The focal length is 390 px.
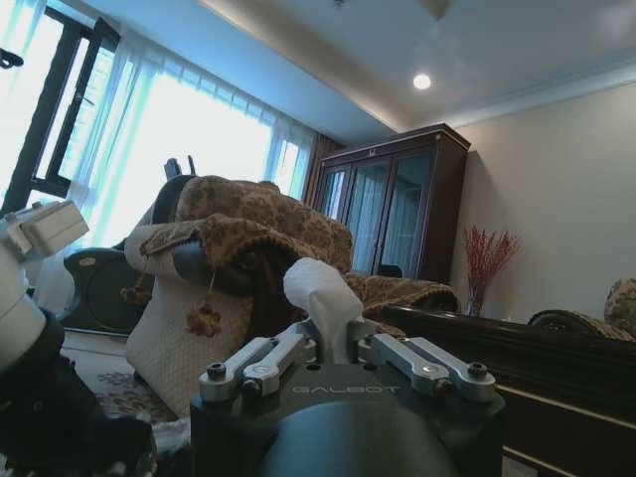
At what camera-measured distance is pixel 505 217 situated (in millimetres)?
2976

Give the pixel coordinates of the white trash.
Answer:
(320, 295)

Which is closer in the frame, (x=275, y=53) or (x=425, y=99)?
(x=275, y=53)

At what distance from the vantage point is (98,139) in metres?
3.10

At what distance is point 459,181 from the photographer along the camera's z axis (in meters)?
3.29

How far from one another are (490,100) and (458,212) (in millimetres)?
1026

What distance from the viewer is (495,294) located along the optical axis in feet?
9.36

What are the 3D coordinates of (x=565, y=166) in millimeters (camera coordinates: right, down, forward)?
(1790, -533, 2730)

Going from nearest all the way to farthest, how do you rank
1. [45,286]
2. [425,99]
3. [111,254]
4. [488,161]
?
[111,254] → [45,286] → [488,161] → [425,99]

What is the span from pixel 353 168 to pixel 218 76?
156.4 cm

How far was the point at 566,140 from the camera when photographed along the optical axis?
2771mm

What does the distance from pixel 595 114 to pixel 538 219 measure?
0.80 metres

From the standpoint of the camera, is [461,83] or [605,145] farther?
[461,83]

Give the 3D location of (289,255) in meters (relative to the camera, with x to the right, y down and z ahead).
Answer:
(-0.068, 0.042, 1.142)

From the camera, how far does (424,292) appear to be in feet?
5.22

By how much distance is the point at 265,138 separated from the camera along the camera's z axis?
410.6 centimetres

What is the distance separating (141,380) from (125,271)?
94.9 cm

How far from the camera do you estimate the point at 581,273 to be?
8.099 ft
